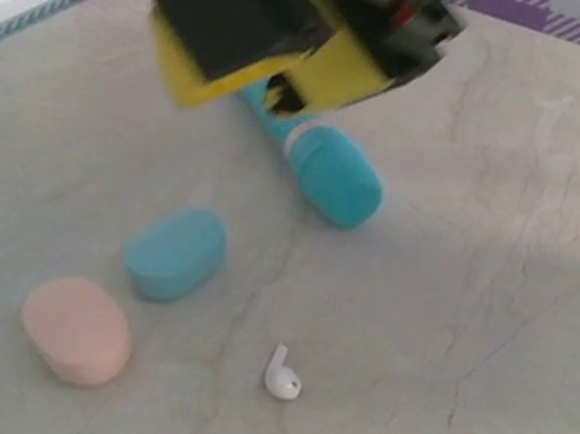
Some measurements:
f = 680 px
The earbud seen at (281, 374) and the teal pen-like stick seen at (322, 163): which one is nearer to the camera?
earbud
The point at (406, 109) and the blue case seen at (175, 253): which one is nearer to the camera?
blue case seen at (175, 253)
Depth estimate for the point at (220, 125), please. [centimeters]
50.4
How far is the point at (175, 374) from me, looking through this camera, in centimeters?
34.4
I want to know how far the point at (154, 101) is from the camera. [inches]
20.7
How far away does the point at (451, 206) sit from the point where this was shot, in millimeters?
440
